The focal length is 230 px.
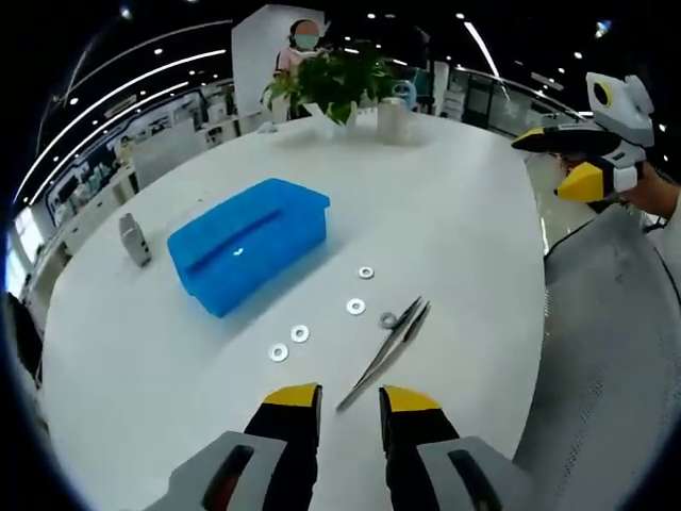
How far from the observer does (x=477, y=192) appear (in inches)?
14.72

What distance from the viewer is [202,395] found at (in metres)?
0.141

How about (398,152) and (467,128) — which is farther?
(467,128)

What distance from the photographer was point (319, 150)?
1.716ft

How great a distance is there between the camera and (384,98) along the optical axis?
0.458 metres

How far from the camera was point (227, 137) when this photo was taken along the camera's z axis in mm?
2752

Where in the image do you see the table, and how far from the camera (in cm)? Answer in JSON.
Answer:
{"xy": [457, 234], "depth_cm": 27.8}

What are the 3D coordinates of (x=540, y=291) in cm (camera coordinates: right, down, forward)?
(23.6, 1.8, 21.1)

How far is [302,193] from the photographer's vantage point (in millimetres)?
252

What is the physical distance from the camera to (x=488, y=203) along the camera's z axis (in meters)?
0.346

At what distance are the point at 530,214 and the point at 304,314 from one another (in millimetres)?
452

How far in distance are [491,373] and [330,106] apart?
67.1 cm

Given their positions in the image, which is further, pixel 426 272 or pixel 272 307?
pixel 426 272

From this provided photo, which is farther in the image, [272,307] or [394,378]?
[272,307]

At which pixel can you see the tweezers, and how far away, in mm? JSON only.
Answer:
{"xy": [388, 340], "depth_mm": 182}

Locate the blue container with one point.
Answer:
(251, 243)

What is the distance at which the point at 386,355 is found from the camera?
0.174 metres

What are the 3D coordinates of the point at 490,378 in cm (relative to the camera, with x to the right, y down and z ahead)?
(11.7, 8.7, 15.2)

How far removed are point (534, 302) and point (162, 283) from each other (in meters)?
0.474

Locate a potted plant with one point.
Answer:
(334, 80)

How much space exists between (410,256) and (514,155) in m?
0.917
